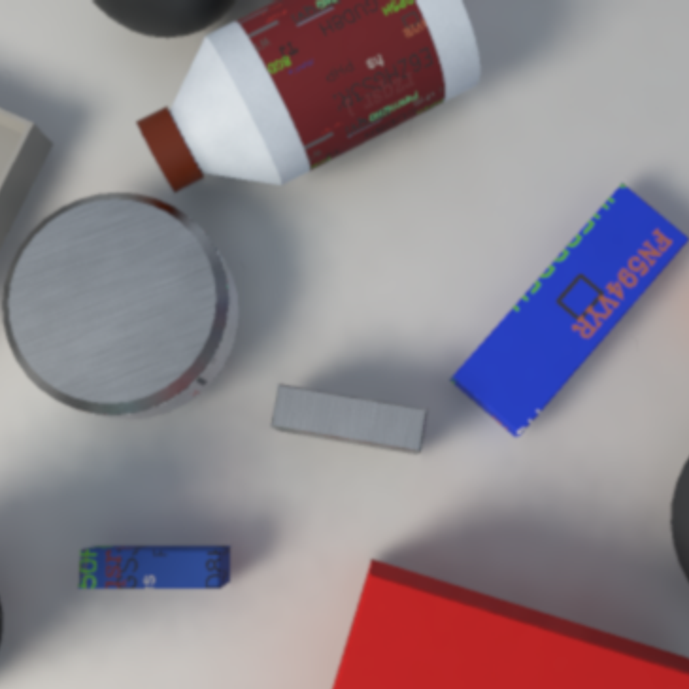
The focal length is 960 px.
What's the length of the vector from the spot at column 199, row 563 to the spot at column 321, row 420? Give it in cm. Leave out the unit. 7.0
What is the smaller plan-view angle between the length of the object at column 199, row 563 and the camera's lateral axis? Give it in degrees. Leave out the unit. 1
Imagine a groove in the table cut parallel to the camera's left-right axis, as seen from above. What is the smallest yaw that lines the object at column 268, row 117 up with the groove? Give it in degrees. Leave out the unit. 28
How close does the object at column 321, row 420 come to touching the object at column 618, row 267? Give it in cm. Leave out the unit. 1.7
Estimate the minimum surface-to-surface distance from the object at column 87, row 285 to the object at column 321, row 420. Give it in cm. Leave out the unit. 2.7
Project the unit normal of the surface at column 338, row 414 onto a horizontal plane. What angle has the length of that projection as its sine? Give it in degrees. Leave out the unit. 0
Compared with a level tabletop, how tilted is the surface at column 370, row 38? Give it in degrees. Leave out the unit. 17
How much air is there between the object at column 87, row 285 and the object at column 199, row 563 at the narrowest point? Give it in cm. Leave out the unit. 4.9
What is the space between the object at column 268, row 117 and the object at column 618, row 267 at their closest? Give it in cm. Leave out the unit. 6.9
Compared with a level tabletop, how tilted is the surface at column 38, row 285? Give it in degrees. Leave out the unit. 0
